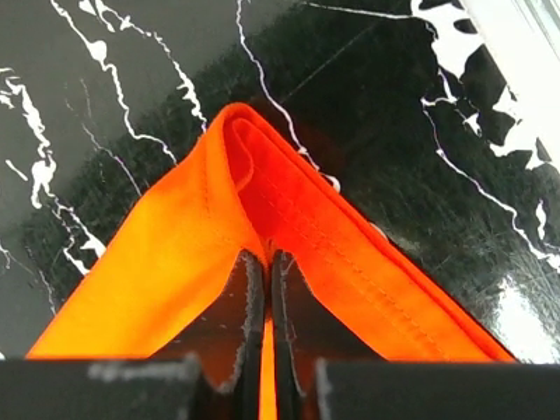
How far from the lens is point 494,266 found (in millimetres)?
179

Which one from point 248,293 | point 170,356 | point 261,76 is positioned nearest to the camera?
point 170,356

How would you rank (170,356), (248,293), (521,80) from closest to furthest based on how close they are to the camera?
(170,356) → (248,293) → (521,80)

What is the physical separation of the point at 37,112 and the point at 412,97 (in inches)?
5.54

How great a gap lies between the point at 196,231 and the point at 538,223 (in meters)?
0.111

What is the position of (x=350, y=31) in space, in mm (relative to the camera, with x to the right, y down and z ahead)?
(22, -56, 169)

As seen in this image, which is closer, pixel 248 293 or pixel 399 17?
pixel 248 293

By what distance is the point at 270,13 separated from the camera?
0.174 meters

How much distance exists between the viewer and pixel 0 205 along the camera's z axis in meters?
0.227

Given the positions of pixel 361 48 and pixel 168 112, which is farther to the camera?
pixel 168 112

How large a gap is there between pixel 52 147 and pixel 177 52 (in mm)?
66

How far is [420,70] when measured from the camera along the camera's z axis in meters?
0.167

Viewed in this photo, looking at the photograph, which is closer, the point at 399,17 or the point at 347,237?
the point at 399,17

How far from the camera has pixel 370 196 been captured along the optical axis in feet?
0.602

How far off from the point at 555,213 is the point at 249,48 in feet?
0.360

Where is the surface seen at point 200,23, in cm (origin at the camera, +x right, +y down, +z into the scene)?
(-2.7, -6.3, 18.1)

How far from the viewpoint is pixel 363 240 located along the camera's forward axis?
0.184m

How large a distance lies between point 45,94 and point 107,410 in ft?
0.653

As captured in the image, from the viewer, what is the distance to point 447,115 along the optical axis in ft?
0.555

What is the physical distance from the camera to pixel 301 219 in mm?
186

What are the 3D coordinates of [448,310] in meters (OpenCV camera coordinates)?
(0.056, 0.033, 0.183)

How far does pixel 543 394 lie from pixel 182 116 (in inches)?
6.84

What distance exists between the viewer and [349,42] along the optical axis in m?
0.171
